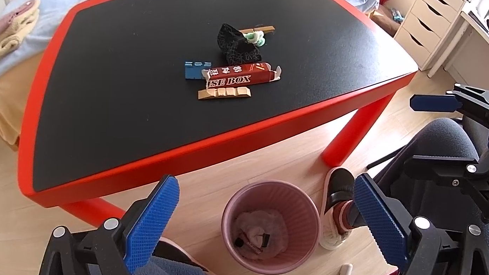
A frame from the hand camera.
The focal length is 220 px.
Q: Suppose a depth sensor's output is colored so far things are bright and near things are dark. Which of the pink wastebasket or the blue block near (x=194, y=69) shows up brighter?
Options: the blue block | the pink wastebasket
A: the pink wastebasket
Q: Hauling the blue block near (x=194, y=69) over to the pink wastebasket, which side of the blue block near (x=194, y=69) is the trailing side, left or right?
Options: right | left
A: left
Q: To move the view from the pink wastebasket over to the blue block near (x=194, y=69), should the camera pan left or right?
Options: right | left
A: left
